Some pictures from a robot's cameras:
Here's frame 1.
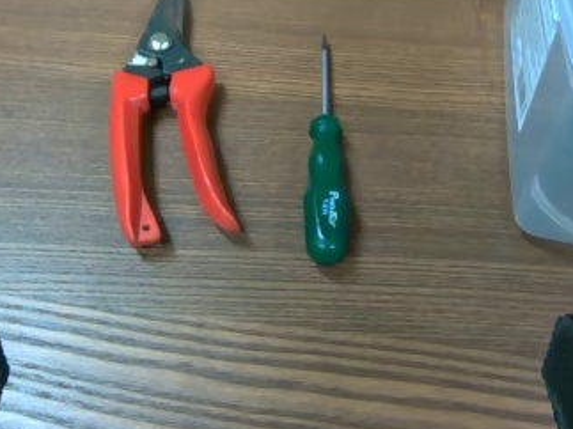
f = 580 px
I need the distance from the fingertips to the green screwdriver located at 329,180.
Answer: 14.7 cm.
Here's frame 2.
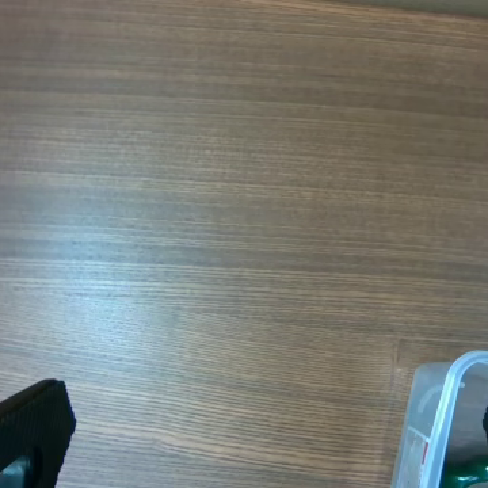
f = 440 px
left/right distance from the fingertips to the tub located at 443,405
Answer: 8.2 cm right.
